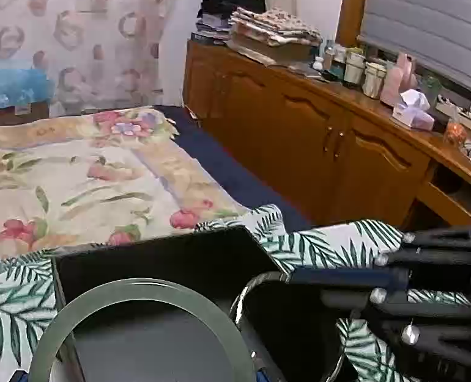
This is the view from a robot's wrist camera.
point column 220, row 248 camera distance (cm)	25
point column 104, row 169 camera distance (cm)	101
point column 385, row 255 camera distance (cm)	18
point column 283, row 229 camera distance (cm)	81
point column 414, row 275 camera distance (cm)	18
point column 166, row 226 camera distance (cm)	81
